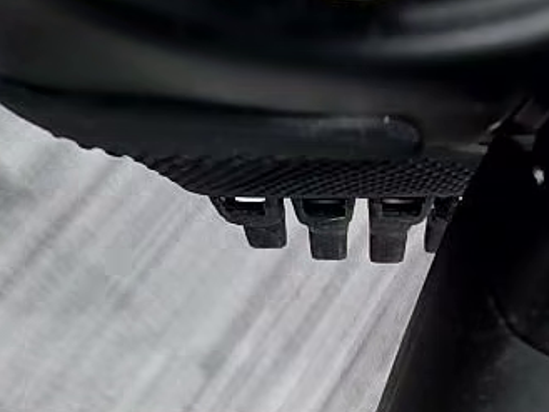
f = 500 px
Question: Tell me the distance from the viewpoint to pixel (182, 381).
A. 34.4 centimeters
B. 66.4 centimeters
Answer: B

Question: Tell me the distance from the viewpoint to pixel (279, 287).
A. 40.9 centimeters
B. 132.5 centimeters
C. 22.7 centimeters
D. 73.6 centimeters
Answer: D

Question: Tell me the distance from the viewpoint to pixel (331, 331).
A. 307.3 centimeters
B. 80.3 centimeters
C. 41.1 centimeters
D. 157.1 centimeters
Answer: B

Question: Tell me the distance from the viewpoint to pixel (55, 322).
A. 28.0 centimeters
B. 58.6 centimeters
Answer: B

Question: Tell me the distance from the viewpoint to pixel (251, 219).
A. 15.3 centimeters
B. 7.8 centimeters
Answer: A

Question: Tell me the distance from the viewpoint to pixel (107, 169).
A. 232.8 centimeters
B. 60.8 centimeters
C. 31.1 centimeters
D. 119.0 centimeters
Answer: B

